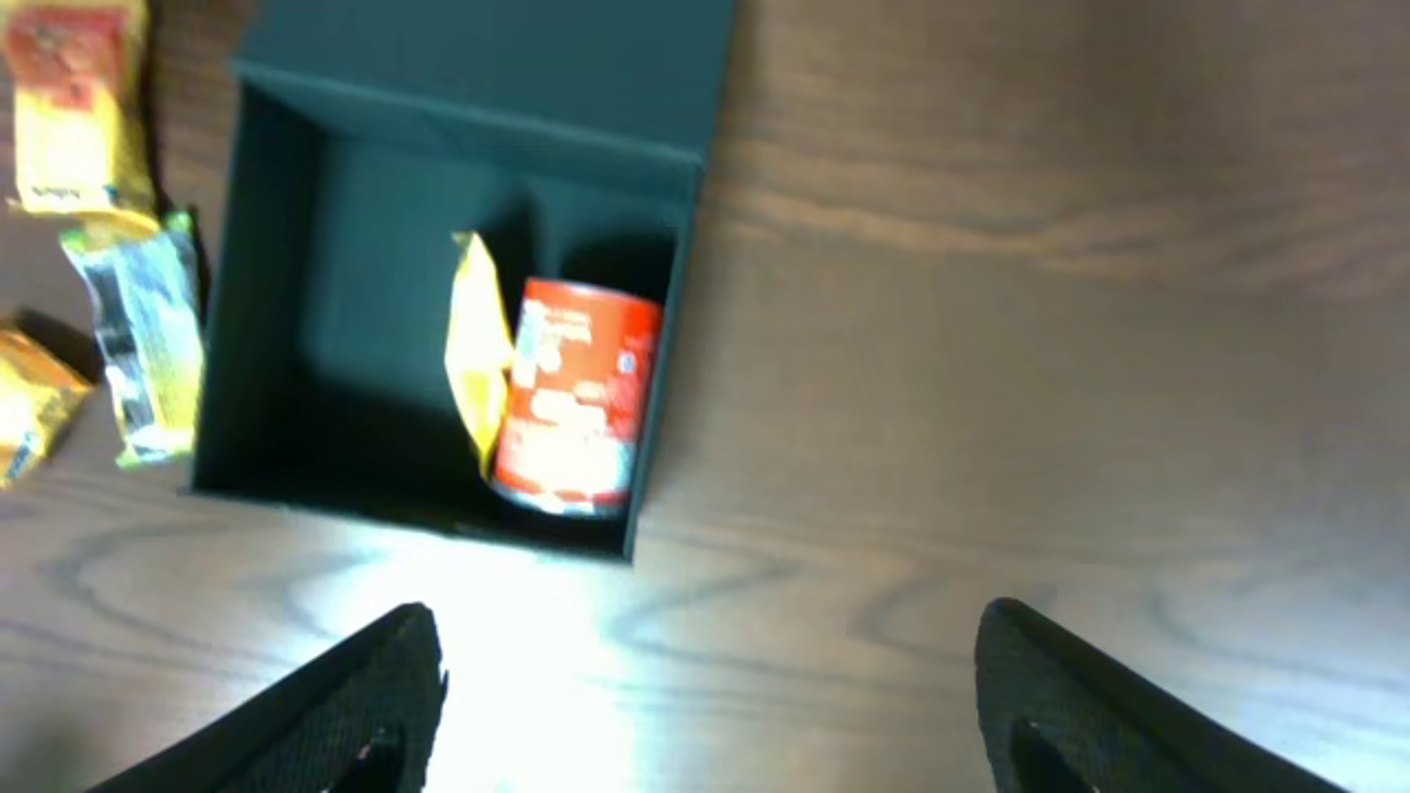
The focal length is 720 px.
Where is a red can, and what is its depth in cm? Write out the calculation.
Location: (589, 329)
Endpoints: (554, 512), (596, 287)
Size in the image = sqrt((596 - 554)^2 + (512 - 287)^2) = 229 px
True size: about 10.3 cm
Depth = focal length * true size / size in the image = 720 * 10.3 / 229 = 32.4 cm
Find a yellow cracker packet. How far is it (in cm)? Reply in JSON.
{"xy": [40, 386], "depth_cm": 35.4}
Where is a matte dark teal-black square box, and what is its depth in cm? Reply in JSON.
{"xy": [501, 120], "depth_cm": 29.8}
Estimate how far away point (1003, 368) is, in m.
0.402
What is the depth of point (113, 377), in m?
0.347
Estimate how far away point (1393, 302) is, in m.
0.408
